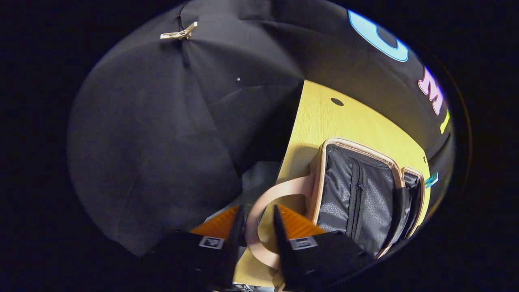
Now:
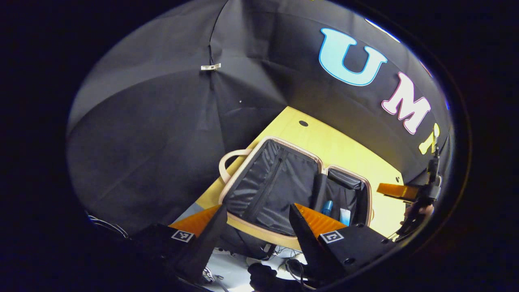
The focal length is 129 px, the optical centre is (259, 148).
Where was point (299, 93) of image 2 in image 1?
[323, 62]
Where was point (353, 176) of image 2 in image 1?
[413, 174]
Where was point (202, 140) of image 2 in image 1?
[192, 150]
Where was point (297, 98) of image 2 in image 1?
[318, 69]
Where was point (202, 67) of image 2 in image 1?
[162, 36]
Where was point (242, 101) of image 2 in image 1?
[240, 79]
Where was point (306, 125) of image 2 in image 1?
[341, 104]
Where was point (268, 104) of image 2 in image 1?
[279, 80]
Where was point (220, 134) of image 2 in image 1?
[216, 134]
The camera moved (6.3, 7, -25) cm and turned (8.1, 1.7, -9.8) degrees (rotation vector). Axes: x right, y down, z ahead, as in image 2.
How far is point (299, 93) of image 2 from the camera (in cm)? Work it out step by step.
Same point in image 1: (323, 62)
Lens distortion: too large to triangulate
Estimated depth ≈ 64.8 cm
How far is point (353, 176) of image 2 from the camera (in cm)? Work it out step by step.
Same point in image 1: (413, 174)
Lens distortion: too large to triangulate
Estimated depth ≈ 38.0 cm
